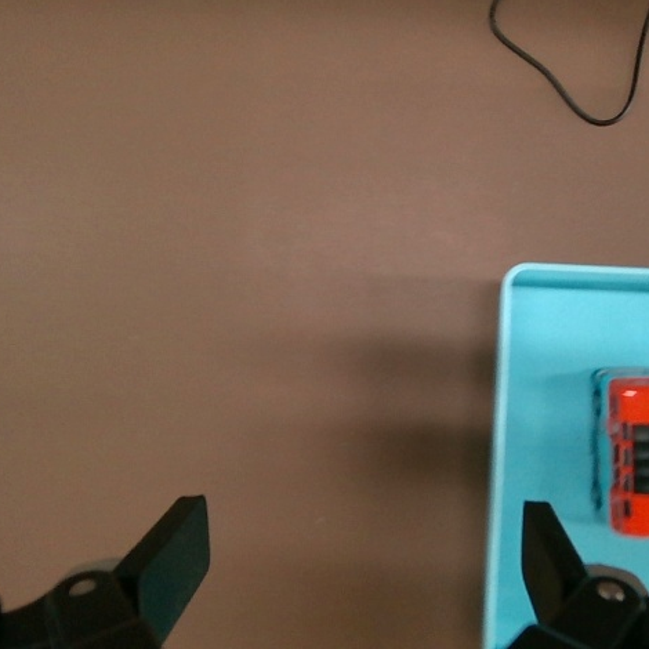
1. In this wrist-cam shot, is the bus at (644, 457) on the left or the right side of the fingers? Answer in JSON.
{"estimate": "right"}
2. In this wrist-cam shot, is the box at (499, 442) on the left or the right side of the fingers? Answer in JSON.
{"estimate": "right"}
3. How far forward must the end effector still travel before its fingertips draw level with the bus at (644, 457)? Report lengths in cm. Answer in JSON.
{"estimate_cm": 19.6}
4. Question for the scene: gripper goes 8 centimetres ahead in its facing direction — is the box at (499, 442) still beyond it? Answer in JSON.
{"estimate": true}
